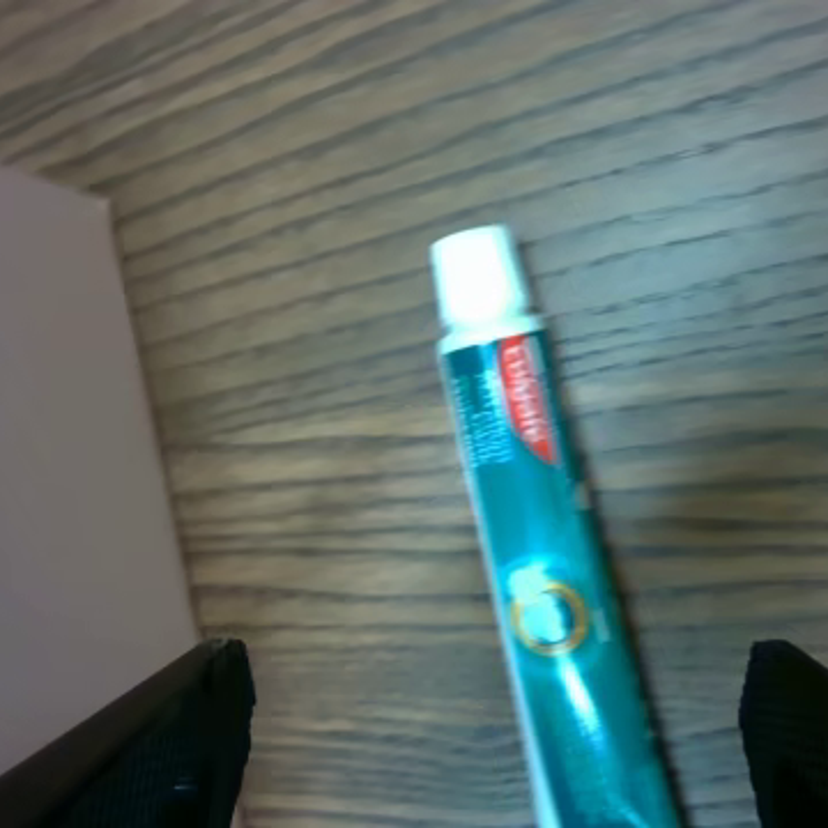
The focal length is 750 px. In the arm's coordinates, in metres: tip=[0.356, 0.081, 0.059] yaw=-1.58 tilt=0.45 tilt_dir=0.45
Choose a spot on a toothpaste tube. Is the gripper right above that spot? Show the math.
Toothpaste tube: pixel (596, 773)
Where the gripper would land: (540, 585)
Gap right in the image ≈ 0.011 m
Gap up in the image ≈ -0.038 m
Image right, in the arm's axes = (cos(yaw), sin(yaw)) = (cos(-1.58), sin(-1.58)) = (-0.009, -1.000)
Image up, in the arm's axes = (-sin(yaw), cos(yaw)) = (1.000, -0.009)
Move = gap right × image right + gap up × image up = 0.011 × (-0.009, -1.000) + (-0.038) × (1.000, -0.009) = (-0.038, -0.011) m
Target = tip + move = (0.356, 0.081) + (-0.038, -0.011) = (0.318, 0.070) m
Distance to move = √((-0.038)² + (-0.011)²) = 0.040 m
Lined up (within 0.02 m)? 0.040 ≥ 0.02, so no
